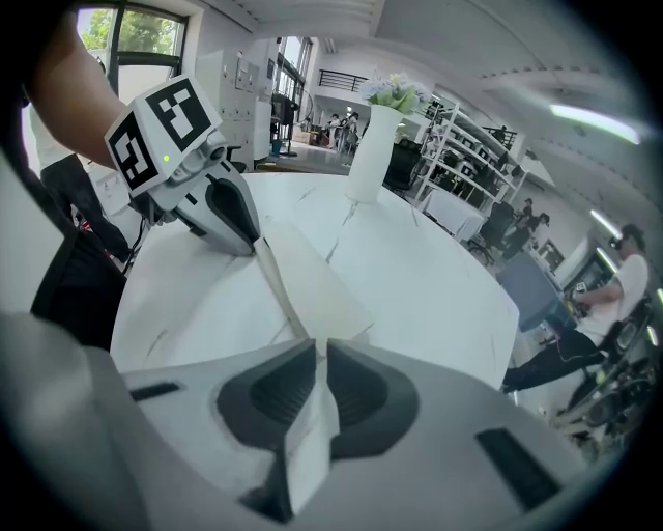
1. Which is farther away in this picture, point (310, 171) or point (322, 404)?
point (310, 171)
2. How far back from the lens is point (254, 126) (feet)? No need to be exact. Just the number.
6
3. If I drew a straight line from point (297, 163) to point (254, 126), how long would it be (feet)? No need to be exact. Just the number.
3
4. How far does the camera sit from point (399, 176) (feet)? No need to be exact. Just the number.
8
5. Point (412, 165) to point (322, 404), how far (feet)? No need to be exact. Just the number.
10
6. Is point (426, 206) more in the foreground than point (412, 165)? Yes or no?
Yes.
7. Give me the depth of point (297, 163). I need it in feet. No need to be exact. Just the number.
9
